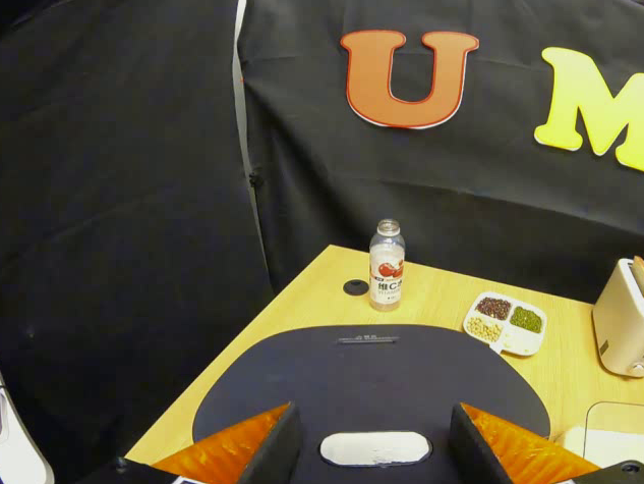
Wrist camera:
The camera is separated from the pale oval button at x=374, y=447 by 12.3 centimeters.
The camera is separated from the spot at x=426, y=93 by 63.1 centimeters.
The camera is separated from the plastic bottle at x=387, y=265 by 53.5 centimeters.
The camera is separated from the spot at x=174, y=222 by 78.7 centimeters.
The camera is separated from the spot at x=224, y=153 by 82.0 centimeters.
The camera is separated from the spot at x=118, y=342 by 73.7 centimeters.
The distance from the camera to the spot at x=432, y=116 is 64.7 centimeters.
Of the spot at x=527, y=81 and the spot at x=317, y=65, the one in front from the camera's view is the spot at x=527, y=81.
